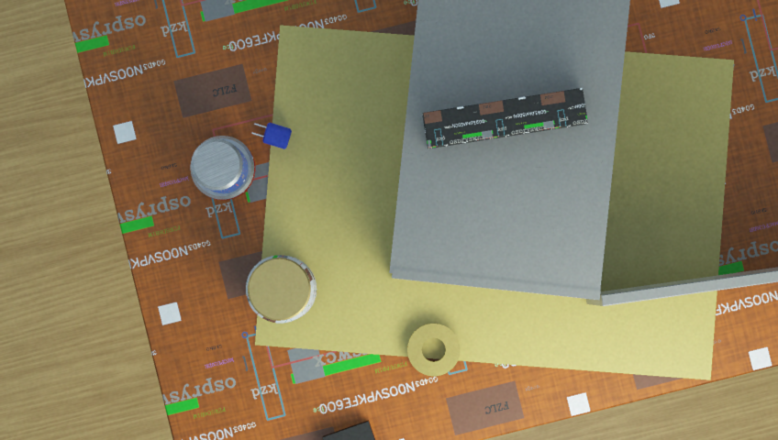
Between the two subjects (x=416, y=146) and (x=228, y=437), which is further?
(x=228, y=437)

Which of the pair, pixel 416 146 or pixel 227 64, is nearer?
pixel 416 146

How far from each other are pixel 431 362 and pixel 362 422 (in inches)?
4.85

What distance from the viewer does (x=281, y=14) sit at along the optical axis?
3144 mm

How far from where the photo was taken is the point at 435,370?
122.49 inches

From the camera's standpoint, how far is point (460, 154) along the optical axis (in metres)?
2.897

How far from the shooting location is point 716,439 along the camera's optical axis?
407.2 centimetres

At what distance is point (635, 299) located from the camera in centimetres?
289.3

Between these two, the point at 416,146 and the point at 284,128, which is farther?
the point at 284,128

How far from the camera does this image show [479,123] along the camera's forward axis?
9.387 ft

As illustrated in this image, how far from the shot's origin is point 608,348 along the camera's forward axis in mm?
3131

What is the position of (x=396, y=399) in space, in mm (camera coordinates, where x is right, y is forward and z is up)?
(10, 3131, -240)

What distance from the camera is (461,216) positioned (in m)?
2.895

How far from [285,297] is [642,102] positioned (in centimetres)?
55.7

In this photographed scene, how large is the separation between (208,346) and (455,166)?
0.464m

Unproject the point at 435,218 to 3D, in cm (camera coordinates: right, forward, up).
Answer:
(5.7, 289.5, 0.2)

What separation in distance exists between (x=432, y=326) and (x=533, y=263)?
0.265m
